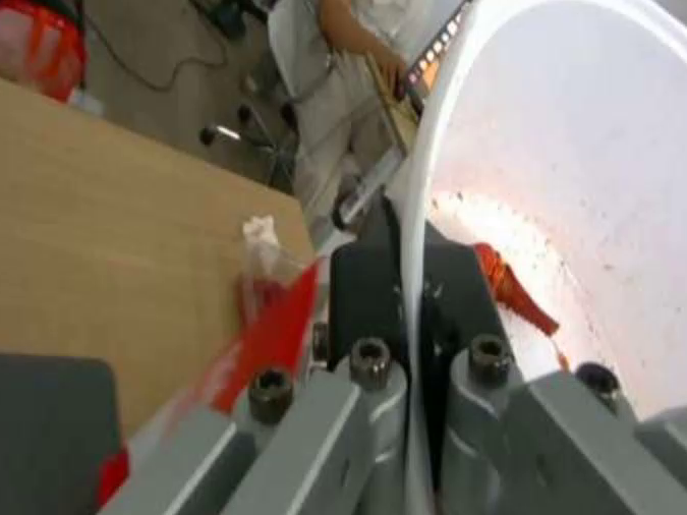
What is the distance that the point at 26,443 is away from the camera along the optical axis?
16.86 inches

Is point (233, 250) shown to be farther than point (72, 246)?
Yes

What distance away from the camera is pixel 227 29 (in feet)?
9.337

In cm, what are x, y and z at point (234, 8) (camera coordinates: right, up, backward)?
(-66.6, 113.3, -298.0)

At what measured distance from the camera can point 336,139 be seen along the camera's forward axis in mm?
1894

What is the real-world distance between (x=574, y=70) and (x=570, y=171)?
3.5cm

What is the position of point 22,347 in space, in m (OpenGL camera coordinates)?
(-0.300, -0.063, -0.464)

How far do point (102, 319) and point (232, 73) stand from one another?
2.341 meters

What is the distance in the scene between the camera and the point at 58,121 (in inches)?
24.02

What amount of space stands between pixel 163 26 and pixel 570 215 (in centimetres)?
256.1

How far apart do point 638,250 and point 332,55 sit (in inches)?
70.26

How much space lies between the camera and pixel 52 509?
0.415 metres

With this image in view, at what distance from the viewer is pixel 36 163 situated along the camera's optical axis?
558 millimetres

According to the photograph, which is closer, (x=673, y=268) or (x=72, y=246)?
(x=673, y=268)

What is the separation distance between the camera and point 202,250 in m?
0.690

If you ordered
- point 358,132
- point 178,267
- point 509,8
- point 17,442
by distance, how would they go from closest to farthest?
point 509,8 → point 17,442 → point 178,267 → point 358,132

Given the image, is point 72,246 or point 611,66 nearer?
point 611,66

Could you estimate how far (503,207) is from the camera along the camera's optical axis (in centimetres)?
20.9

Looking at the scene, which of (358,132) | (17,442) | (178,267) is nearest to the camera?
(17,442)

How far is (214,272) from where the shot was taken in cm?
68.9

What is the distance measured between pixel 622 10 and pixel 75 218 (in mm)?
560

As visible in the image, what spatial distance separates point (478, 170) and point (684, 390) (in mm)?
111

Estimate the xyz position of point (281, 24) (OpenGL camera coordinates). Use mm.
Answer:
(-265, 734, -2070)
